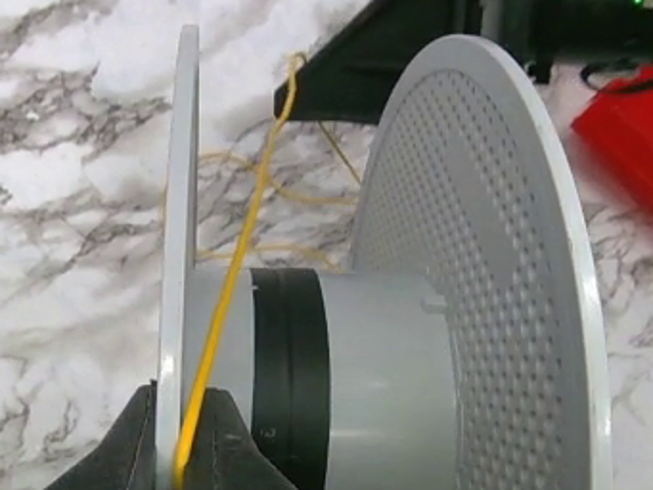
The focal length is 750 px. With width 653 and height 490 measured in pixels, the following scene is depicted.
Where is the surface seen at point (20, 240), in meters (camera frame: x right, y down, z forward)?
(-0.184, -0.004, 0.433)

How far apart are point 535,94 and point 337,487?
90 millimetres

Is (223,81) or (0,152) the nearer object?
(0,152)

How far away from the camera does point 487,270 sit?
158 mm

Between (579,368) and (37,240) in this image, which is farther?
(37,240)

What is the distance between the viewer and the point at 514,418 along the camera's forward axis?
0.143 metres

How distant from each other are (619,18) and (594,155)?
0.948 feet

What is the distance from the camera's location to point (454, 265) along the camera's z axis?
17.4 centimetres

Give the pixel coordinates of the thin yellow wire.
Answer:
(240, 253)

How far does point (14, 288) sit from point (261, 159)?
7.04 inches

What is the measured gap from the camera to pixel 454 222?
0.175m

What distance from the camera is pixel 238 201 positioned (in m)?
0.483

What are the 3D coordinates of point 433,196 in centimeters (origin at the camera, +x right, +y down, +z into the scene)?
(2.5, -1.1, 18.7)

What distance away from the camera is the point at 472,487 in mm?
158

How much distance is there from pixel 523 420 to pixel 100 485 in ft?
0.266

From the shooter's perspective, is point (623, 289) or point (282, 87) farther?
point (623, 289)

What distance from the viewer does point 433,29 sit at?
32.0cm

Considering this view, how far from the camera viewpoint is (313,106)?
1.123 ft
